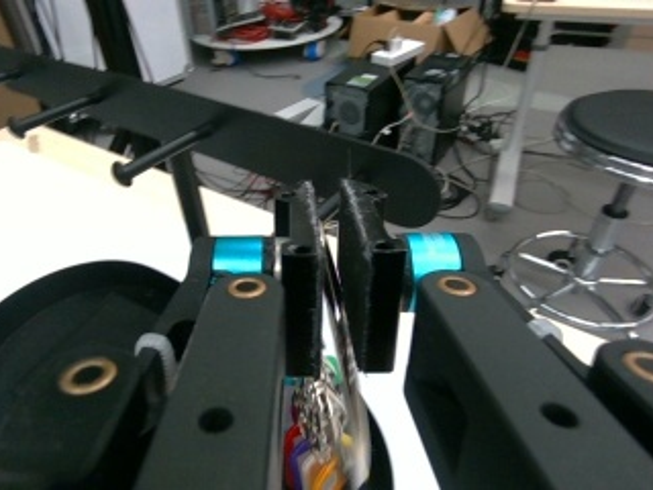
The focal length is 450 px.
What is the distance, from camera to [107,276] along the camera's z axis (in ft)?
1.11

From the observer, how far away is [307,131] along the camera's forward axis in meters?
0.15

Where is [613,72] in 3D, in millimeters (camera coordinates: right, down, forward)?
(858, -519, 1399)

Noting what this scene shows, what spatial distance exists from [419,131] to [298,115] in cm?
47.2

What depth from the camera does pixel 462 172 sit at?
1.71 meters

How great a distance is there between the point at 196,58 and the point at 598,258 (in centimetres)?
249.1

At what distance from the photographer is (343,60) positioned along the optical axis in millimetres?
2655

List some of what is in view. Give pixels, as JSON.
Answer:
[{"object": "thin metal ring", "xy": [337, 297]}]

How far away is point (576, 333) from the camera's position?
339 mm

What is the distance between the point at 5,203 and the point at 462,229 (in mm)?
1269

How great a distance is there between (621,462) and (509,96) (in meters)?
2.37

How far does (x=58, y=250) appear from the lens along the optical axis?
0.39 m

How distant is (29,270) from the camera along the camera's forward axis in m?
0.37

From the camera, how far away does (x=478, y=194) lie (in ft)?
5.22

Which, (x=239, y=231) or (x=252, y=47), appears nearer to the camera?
(x=239, y=231)

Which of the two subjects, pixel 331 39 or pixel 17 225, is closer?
pixel 17 225

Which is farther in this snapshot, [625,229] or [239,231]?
[625,229]

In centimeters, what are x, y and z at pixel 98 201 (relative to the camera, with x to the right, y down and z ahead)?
(-24.1, -4.7, 45.0)
